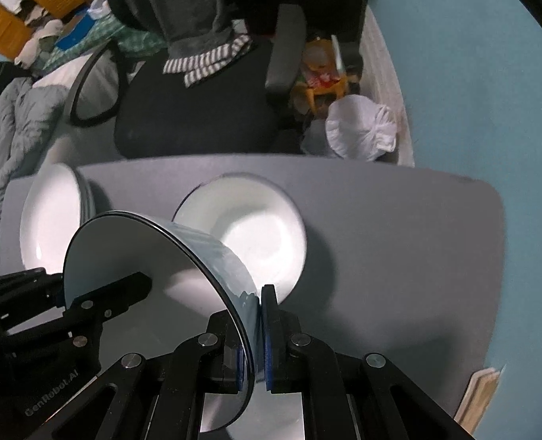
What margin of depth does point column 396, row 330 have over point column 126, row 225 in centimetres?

8.7cm

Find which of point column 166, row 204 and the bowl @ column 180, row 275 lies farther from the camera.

point column 166, row 204

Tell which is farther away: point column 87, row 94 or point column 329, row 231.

point column 87, row 94

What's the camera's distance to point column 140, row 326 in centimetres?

13.4cm

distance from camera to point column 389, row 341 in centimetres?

20.2cm

